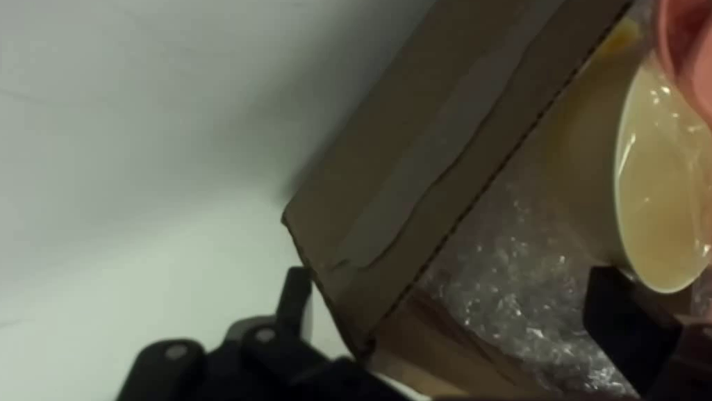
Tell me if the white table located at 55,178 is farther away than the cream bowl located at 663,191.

yes

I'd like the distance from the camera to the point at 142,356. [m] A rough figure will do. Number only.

0.11

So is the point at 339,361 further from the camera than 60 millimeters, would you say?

yes

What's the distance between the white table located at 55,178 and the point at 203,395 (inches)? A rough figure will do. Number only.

6

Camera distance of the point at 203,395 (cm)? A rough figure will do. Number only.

11

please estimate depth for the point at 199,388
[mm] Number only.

105

